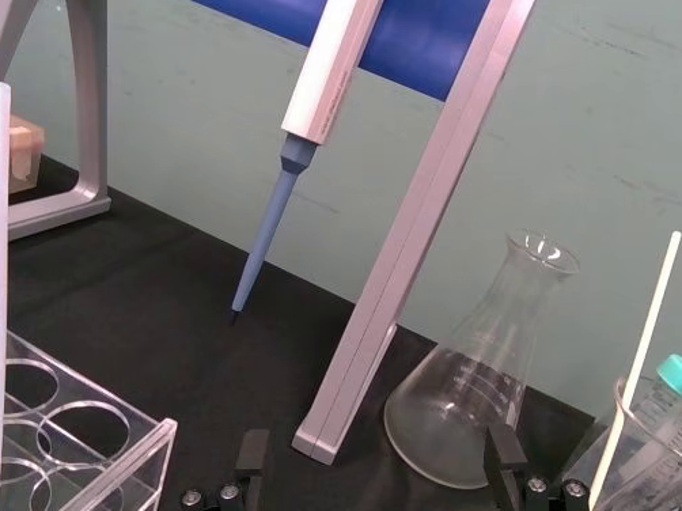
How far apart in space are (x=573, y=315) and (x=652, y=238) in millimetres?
129

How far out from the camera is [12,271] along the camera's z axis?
1.206 ft

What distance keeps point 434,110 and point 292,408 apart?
44.5 centimetres

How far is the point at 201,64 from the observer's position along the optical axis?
74.9 cm

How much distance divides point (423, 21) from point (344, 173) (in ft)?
1.502

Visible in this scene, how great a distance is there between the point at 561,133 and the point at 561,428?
343 millimetres

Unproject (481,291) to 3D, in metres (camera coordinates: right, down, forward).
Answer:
(0.183, 0.047, 0.693)

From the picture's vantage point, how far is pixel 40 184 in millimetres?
485

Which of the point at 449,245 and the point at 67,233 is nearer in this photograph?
the point at 67,233

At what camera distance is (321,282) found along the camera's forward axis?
31.32 inches

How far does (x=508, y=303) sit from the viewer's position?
29.1 cm

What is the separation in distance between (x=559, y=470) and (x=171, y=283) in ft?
1.029

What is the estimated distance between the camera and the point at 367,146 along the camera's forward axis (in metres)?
0.704

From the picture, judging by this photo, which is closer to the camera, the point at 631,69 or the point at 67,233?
the point at 67,233

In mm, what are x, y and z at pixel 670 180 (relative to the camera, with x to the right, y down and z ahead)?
(361, -83, 578)

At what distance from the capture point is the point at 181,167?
81.6 centimetres

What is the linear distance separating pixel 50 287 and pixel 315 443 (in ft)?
0.700

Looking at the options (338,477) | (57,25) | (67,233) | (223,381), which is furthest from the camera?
(57,25)

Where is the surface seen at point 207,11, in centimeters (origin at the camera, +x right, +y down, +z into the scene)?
(-18.1, -33.0, 72.2)

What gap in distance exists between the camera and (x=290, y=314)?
1.411ft

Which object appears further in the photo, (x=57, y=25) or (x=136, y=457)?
(x=57, y=25)

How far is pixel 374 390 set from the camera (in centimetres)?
37.6

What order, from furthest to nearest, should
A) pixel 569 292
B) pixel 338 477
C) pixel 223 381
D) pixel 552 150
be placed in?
pixel 569 292 → pixel 552 150 → pixel 223 381 → pixel 338 477
